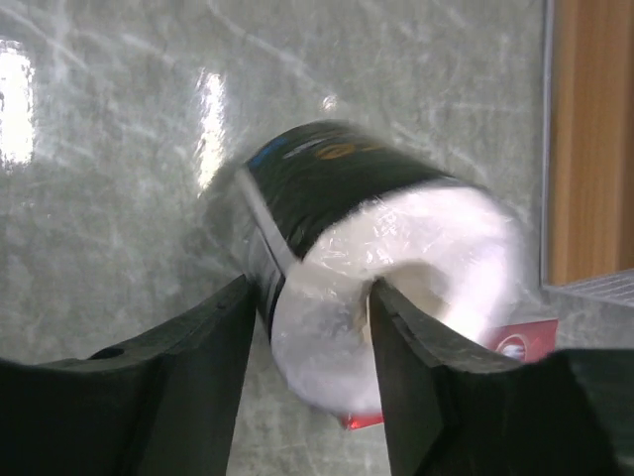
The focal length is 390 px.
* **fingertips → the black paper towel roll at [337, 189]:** 0.038 m.
